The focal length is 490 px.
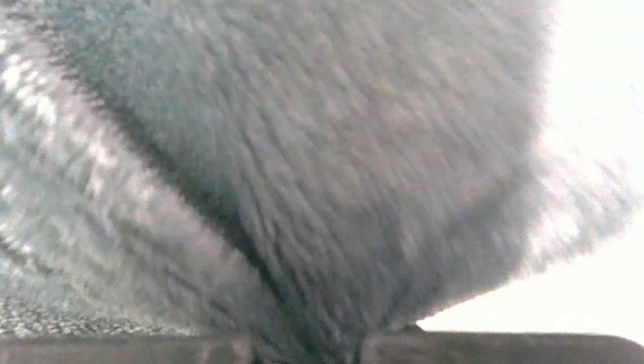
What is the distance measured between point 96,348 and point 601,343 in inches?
1.41

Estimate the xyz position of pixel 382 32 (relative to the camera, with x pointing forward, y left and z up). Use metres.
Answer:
(0.114, -0.014, 0.035)

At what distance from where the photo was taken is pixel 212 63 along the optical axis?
0.112 metres

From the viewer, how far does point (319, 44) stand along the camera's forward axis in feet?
0.370

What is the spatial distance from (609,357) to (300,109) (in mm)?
87

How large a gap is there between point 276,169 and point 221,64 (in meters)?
0.027

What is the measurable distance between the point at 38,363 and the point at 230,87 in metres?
0.086

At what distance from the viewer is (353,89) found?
0.113m

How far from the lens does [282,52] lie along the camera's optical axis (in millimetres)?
112

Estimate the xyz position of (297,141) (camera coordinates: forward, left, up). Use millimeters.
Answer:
(112, 5, 9)

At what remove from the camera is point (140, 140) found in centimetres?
11.4

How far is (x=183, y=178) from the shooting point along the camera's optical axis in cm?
11.5

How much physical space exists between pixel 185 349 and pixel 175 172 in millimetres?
85

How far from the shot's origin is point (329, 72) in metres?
0.112

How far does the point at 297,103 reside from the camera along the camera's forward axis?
0.367 ft

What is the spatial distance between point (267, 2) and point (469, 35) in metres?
0.048

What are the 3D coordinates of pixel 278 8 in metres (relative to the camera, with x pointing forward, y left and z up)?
(0.113, 0.010, 0.040)

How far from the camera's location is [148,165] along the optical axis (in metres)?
0.114
